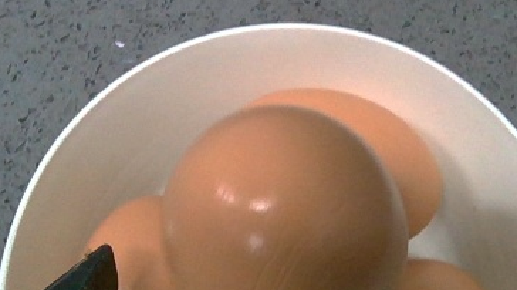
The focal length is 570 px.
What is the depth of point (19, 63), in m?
0.18
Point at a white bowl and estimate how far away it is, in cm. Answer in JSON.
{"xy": [499, 226], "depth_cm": 12.6}
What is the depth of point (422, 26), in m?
0.19
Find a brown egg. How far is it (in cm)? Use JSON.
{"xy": [284, 248], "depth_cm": 8.0}
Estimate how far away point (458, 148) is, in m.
0.13
